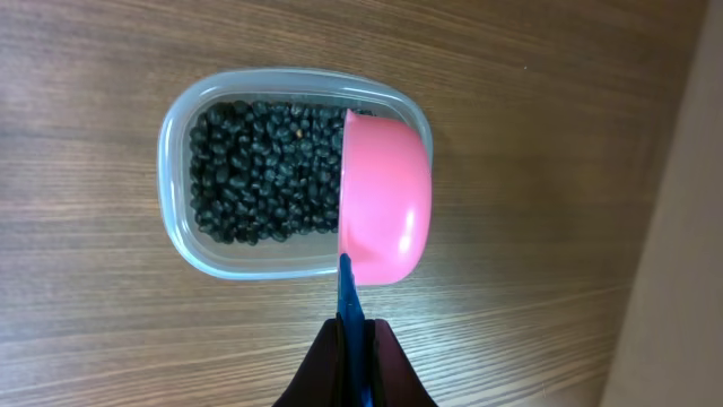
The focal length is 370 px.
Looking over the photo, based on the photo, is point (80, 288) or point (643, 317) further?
point (643, 317)

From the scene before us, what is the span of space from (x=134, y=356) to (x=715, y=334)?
61.6 cm

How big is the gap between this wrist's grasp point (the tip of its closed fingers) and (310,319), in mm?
240

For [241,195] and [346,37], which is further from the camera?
[346,37]

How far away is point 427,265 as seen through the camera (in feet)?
1.169

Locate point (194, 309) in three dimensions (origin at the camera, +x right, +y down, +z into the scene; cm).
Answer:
(-12.5, 8.2, 28.0)

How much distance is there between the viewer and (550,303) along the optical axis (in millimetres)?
443

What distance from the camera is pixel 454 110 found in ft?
1.070

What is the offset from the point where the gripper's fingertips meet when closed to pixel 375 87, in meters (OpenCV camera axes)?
(0.011, -0.103, 0.122)

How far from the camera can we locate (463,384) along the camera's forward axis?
0.418 m

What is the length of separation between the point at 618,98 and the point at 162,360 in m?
0.515

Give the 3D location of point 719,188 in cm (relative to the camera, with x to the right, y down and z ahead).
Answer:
(42.7, -1.7, 43.0)

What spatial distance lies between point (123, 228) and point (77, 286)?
4.9cm

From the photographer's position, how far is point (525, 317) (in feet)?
1.411

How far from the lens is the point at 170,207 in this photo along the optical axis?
190 millimetres

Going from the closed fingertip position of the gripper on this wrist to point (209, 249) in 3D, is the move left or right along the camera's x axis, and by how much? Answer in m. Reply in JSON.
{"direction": "left", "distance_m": 0.085}

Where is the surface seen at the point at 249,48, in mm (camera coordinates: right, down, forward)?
(-75, -107, 252)

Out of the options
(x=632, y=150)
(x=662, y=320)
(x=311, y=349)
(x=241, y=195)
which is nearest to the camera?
(x=311, y=349)

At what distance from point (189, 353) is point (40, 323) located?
9.9 cm

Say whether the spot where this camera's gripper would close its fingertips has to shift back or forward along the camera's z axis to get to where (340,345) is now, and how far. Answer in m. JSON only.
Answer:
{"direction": "back", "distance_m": 0.018}

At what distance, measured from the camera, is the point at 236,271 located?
8.26 inches

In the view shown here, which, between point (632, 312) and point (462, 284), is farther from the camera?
point (632, 312)

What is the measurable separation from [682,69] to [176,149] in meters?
0.557

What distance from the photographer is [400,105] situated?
0.748 ft

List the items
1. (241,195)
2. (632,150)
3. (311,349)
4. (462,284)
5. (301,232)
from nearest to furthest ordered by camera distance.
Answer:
(311,349) < (241,195) < (301,232) < (462,284) < (632,150)

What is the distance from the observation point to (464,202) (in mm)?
355

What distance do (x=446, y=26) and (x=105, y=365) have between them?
0.373 metres
